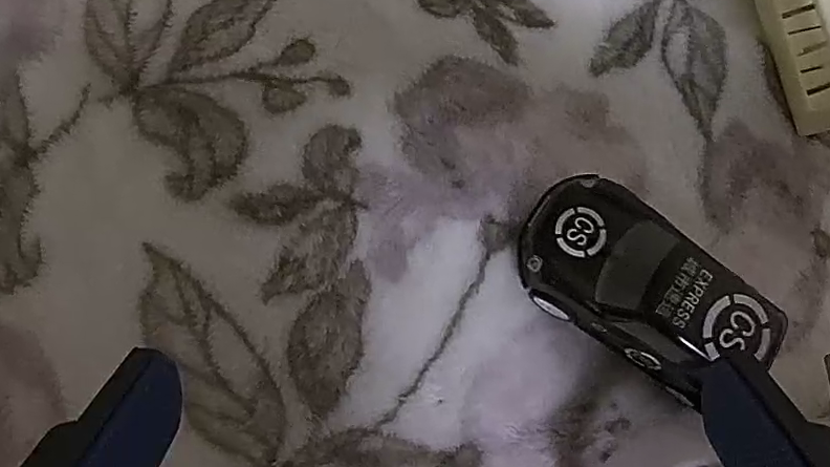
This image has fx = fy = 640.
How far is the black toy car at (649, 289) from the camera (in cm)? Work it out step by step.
Physical size ~ 3.1 cm
Edge pixels: (608, 346), (687, 237)
Apparent size = sqrt((687 - 608)**2 + (346 - 237)**2) = 135 px
Depth = focal length * physical size / apparent size = 640 * 3.1 / 135 = 14.7 cm
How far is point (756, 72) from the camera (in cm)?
17.7
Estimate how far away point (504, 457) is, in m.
0.145
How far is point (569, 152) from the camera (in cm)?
16.4
